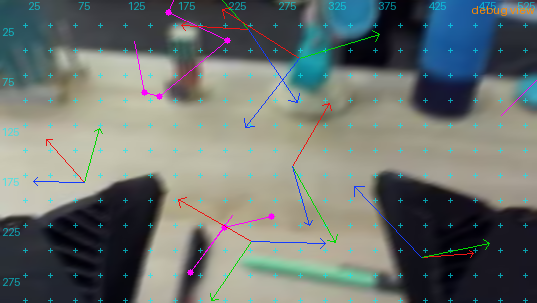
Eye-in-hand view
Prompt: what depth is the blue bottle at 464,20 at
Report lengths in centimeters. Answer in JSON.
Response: {"result_cm": 51}

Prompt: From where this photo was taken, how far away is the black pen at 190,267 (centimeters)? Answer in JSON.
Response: {"result_cm": 40}

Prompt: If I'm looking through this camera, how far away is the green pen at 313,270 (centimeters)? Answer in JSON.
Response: {"result_cm": 39}

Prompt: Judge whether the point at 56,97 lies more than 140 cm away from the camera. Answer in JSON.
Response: {"result": false}

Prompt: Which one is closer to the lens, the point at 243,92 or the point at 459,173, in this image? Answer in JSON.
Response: {"result": "point at 459,173"}

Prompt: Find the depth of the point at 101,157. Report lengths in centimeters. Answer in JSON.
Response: {"result_cm": 52}

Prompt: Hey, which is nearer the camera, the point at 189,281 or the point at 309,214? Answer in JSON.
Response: {"result": "point at 189,281"}

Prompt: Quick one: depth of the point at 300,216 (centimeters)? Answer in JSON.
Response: {"result_cm": 45}

